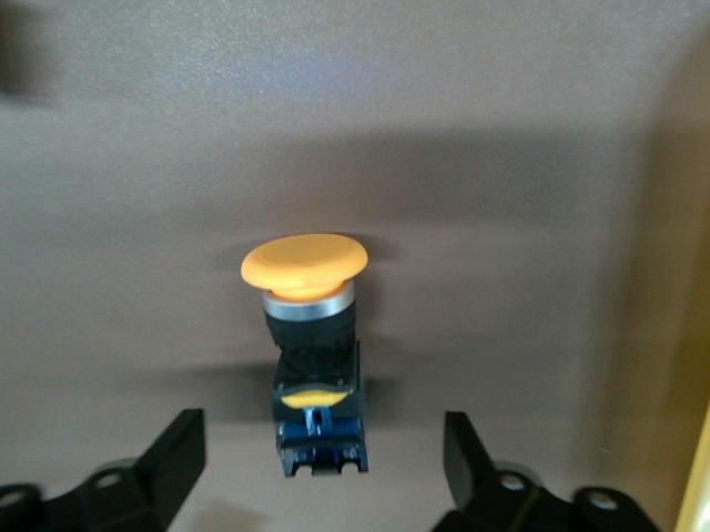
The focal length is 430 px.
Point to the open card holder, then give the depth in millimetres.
I can't find the open card holder in this picture.
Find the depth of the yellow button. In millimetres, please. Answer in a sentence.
From where the picture was taken, the yellow button is about 127 mm away.
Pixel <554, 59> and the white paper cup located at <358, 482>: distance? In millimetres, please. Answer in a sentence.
There isn't a white paper cup in this view.
